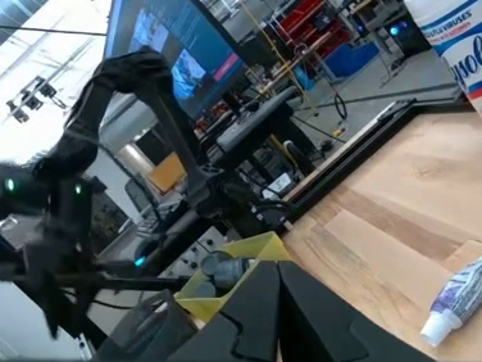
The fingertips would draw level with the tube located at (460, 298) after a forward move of 17.9 cm.
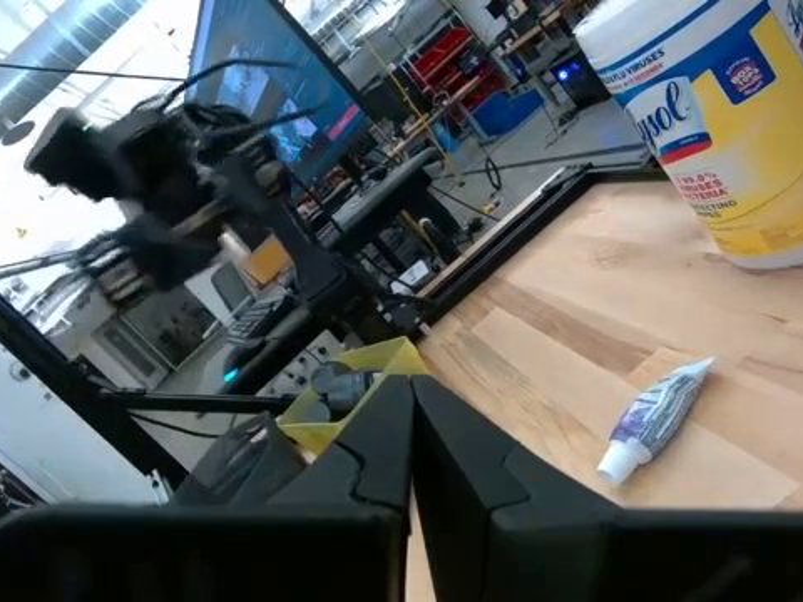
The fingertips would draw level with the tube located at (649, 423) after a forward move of 18.0 cm.
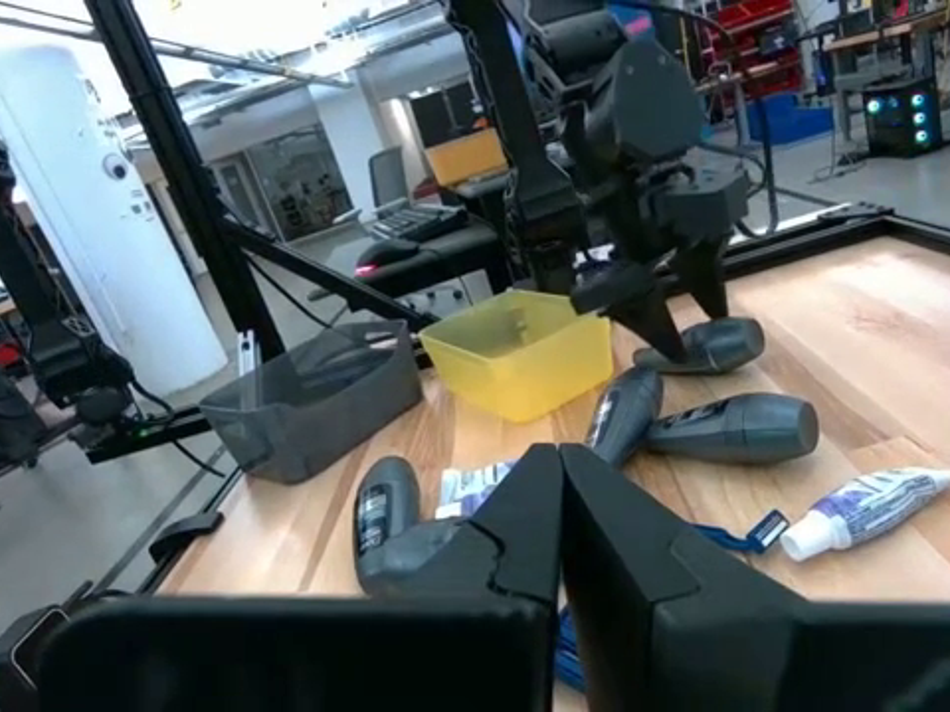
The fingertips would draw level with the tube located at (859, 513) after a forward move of 17.3 cm.
